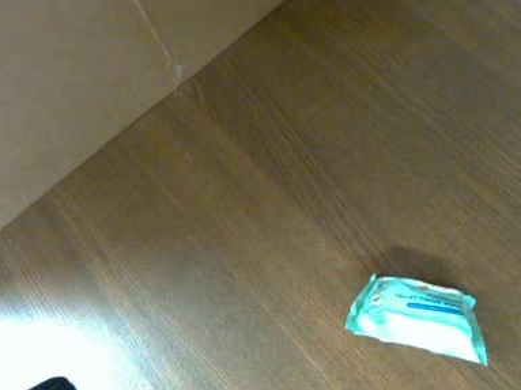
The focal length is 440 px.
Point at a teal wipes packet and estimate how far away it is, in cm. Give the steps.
Location: (414, 313)
Endpoints: (355, 300), (479, 329)
Apparent size = √((479 − 355)² + (329 − 300)²) = 127 px
Actual size ≈ 11.2 cm
Distance from the camera = focal length × actual size / apparent size = 440 × 11.2 / 127 = 38.8 cm
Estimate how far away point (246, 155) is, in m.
0.508
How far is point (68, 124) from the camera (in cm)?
47.4
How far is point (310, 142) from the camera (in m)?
0.505
